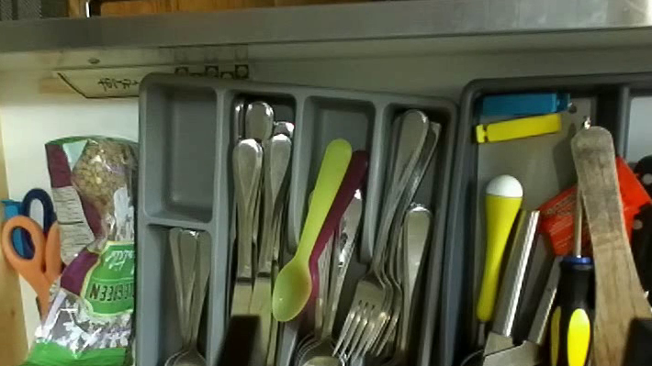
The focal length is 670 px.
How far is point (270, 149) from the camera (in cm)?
54.5
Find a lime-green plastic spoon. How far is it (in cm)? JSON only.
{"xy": [292, 284], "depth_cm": 56.8}
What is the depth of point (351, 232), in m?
0.556
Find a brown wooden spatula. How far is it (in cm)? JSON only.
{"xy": [614, 252], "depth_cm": 48.3}
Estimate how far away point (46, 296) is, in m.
0.641
